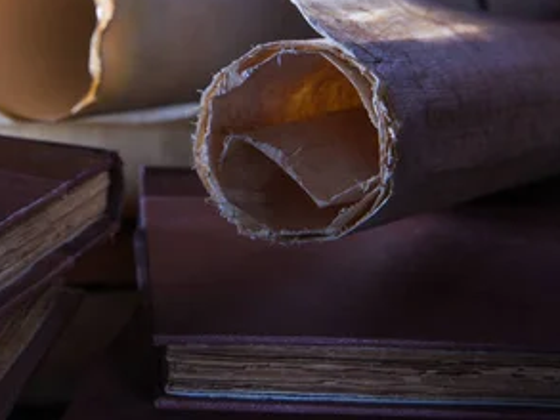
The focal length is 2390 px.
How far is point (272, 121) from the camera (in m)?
0.706
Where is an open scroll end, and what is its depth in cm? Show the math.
Pixel: (289, 147)
Edge pixels: (239, 63), (341, 235)
Apparent size = sqrt((341 - 239)^2 + (235 - 63)^2) = 200 px
Physical size ≈ 5.8 cm
Distance = focal length * physical size / apparent size = 2390 * 5.8 / 200 = 69.3 cm
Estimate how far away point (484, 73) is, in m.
0.705
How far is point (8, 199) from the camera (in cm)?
68.6
